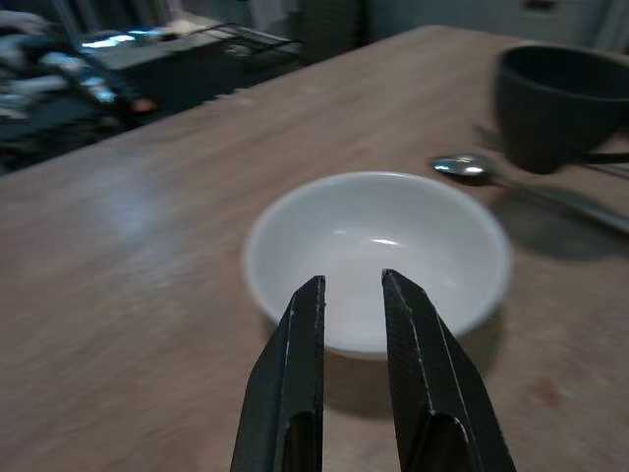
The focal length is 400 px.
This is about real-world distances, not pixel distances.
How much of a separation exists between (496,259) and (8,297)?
350mm

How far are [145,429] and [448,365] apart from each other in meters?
0.20

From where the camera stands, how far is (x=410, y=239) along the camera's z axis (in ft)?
0.95

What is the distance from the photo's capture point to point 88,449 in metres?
0.21

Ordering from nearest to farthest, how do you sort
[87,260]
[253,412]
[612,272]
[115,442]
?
[253,412], [115,442], [612,272], [87,260]

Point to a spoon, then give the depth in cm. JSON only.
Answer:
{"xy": [467, 167], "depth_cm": 36.6}

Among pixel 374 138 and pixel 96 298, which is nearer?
pixel 96 298

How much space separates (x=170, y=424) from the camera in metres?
0.22

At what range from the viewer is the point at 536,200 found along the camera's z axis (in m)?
0.34

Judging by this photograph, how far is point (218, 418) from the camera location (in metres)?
0.22

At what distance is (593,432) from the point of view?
0.20m

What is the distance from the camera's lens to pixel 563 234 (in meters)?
0.30

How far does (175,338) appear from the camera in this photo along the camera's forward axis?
0.26 metres

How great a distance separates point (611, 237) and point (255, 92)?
1.570 feet

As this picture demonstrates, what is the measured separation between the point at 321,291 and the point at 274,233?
174 mm

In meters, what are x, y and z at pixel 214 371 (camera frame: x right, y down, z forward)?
(-0.065, 0.082, 0.238)

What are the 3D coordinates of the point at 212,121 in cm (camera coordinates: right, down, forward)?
(-14.5, -14.6, 52.7)

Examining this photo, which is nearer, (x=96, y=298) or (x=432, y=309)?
(x=432, y=309)
